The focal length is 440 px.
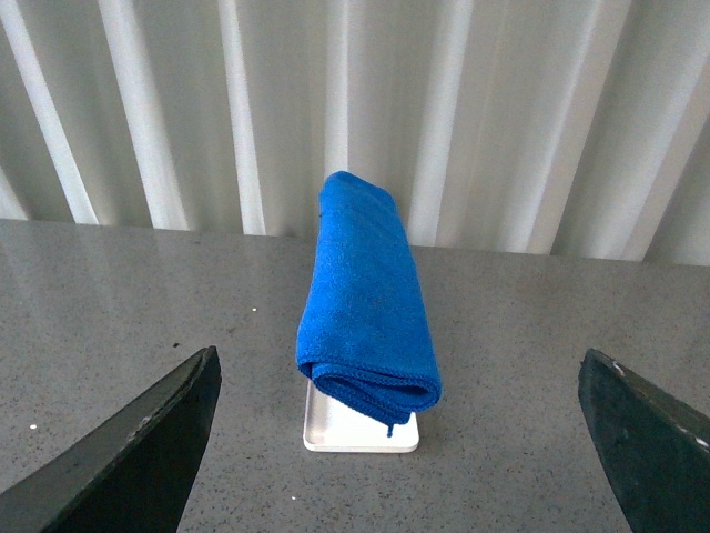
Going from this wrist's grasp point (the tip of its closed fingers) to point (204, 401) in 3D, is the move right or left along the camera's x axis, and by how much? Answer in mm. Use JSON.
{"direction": "left", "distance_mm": 40}

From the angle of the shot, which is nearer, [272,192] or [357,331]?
[357,331]

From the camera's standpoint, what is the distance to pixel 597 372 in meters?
0.09

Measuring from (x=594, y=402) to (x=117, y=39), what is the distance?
69.5 cm

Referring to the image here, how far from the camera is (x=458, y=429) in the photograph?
425 mm

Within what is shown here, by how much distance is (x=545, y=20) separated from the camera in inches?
21.99

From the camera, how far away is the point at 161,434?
0.07 m

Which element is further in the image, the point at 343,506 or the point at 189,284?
the point at 189,284

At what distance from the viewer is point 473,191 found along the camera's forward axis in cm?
70.4

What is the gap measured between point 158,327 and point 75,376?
102 millimetres

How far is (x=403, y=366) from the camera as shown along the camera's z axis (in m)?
0.31

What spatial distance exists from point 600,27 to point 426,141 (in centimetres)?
25.1

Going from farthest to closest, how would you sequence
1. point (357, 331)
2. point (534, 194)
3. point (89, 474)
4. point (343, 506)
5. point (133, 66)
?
point (534, 194), point (133, 66), point (343, 506), point (357, 331), point (89, 474)

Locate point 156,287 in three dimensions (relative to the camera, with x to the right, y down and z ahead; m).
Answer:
(-0.274, 0.019, 0.612)

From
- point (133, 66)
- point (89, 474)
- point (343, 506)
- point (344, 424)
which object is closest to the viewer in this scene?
point (89, 474)

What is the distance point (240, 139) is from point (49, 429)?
0.43 metres

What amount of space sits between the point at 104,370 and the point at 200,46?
1.469 ft

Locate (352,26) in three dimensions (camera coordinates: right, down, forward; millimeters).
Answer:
(-3, -304, 543)

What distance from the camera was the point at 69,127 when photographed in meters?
0.66

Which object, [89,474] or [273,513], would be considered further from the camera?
[273,513]

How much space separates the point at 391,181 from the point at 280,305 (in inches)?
10.55

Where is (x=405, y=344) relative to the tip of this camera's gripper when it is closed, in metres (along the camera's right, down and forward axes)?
(0.028, 0.031, 0.223)

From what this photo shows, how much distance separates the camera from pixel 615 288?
66.2cm

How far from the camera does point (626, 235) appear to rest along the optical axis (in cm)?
69.7

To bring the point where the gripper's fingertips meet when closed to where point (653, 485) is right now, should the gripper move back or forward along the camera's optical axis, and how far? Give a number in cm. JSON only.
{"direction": "back", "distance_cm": 2.4}

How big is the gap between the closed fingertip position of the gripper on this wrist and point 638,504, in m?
0.05

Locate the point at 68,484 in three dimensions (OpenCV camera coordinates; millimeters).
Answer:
(-40, 29, 61)
